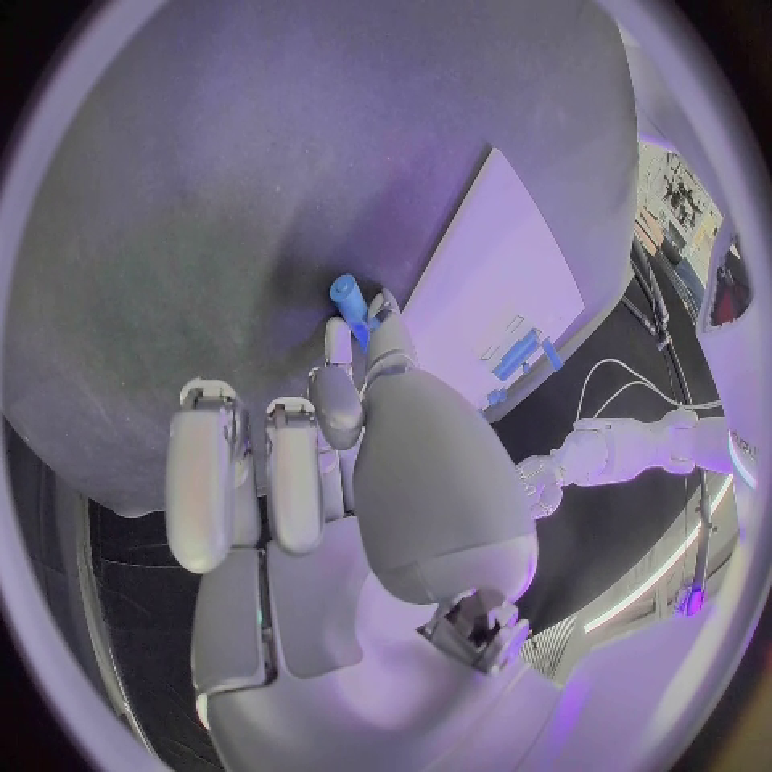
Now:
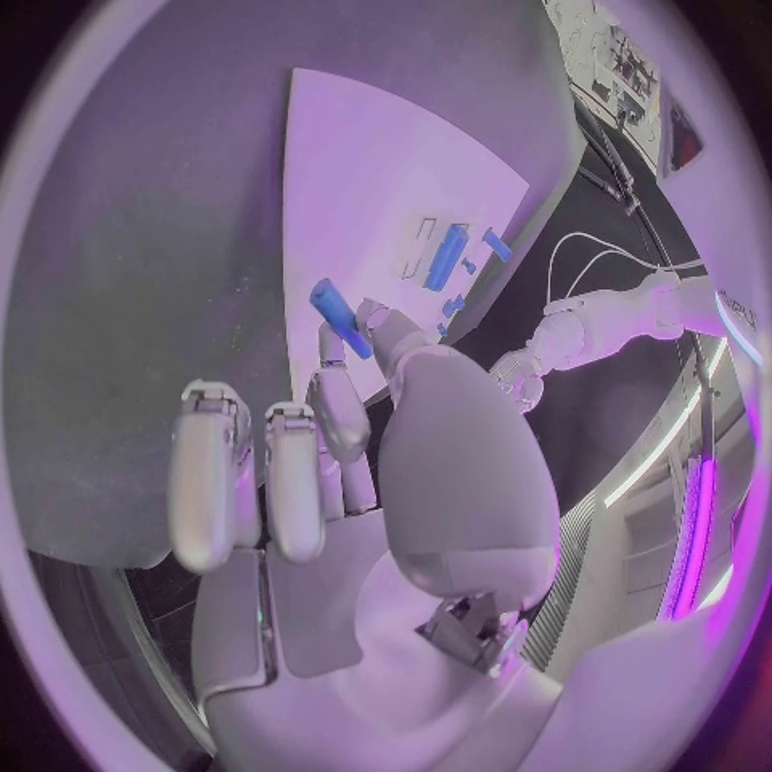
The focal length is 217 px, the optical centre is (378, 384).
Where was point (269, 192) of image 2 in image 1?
[430, 236]
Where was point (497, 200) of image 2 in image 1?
[561, 314]
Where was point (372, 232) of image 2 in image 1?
[478, 311]
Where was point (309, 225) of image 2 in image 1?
[444, 283]
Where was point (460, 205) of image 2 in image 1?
[538, 311]
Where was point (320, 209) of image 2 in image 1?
[457, 274]
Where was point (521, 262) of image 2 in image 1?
[556, 372]
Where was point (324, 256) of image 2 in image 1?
[439, 314]
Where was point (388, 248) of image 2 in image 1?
[481, 329]
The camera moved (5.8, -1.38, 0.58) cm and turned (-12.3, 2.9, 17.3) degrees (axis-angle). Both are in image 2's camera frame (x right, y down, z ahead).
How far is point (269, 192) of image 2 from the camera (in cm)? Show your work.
Match in image 1: (430, 236)
Lens distortion: too large to triangulate
Depth by eye ~ 9.0 cm
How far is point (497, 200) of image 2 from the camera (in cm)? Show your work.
Match in image 1: (561, 314)
Lens distortion: too large to triangulate
Depth by eye ~ 22.7 cm
